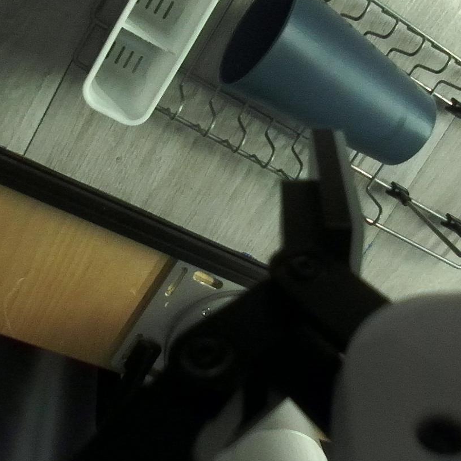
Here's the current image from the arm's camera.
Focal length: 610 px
**Question:** To place the rack at (266, 140) at the blue cup, would a person move it down or up in the picture?
**Answer:** Up.

**Question:** In the robot's view, is the blue cup narrower than 7 inches? Return a boolean.
**Answer:** True

